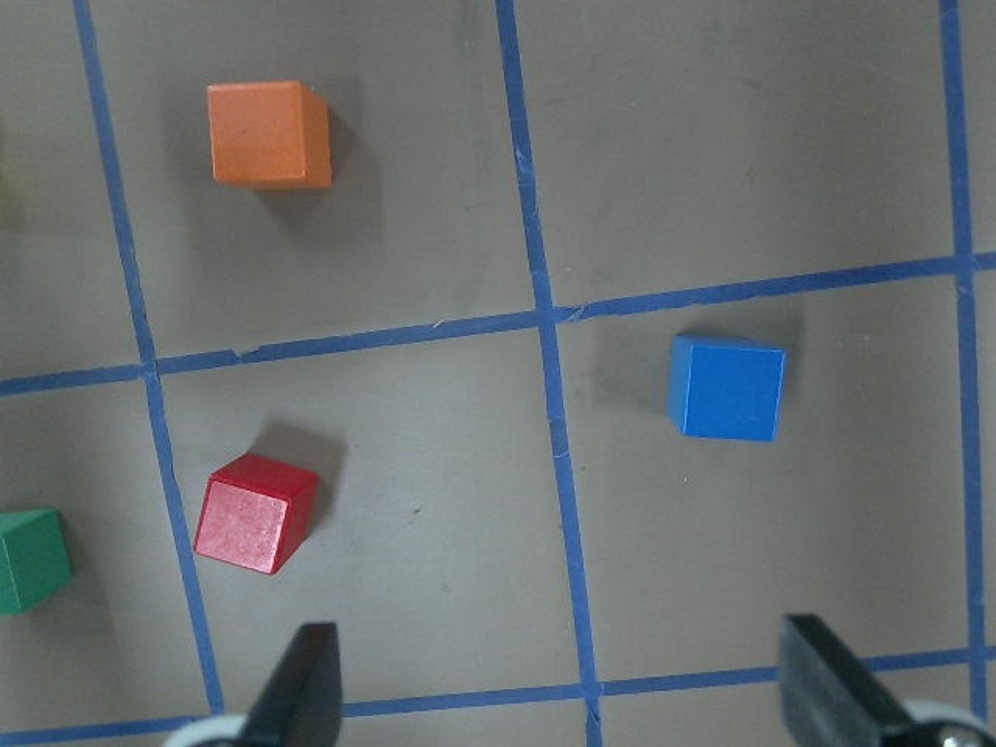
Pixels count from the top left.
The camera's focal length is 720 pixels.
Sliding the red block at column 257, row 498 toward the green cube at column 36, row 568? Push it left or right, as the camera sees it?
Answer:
left
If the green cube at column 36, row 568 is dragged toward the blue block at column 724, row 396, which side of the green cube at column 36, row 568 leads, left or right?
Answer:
right
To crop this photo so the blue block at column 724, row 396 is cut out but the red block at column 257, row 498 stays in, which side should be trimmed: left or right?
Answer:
right
